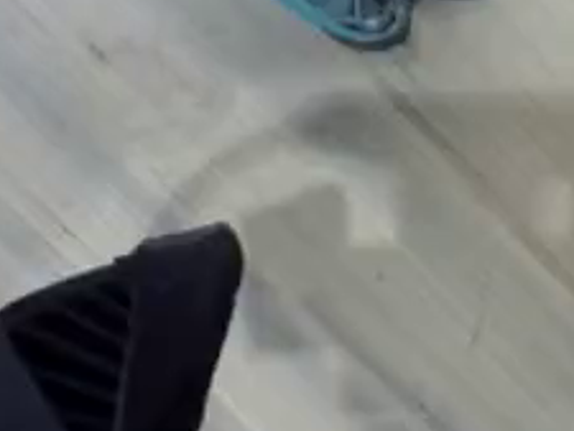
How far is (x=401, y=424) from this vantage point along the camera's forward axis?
1.388 ft

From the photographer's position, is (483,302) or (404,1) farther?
(483,302)

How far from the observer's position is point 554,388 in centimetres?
41.7

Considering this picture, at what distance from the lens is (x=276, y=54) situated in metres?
0.399

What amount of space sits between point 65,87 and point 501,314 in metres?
0.211

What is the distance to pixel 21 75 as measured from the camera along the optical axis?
0.406 meters

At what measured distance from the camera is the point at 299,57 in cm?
39.9

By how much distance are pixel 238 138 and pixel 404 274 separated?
0.093 metres

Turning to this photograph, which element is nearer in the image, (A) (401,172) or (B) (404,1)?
(B) (404,1)

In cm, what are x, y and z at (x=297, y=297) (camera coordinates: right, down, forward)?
(0.5, 3.6, 41.6)

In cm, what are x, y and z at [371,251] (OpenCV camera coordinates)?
(3.8, 1.6, 41.1)

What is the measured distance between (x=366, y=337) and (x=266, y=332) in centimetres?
4.4

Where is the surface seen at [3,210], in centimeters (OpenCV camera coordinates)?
(-11.6, -0.3, 41.6)

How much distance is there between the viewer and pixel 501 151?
1.315 feet

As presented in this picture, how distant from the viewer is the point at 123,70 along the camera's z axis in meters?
0.404

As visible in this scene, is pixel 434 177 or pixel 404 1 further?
pixel 434 177

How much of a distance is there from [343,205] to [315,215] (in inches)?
0.51

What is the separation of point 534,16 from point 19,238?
0.238 meters

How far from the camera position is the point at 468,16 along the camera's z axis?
0.392 m

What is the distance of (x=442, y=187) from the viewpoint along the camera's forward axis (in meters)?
0.405

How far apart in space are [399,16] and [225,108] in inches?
3.43
